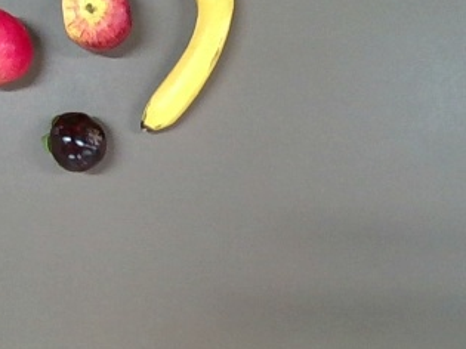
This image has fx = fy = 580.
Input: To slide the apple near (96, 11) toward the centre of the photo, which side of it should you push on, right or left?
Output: left
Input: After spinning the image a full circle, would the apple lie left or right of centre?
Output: left
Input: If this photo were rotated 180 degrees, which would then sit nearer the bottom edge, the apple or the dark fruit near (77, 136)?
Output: the apple
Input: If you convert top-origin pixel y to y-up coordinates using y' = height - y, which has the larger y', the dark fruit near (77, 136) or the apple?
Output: the apple
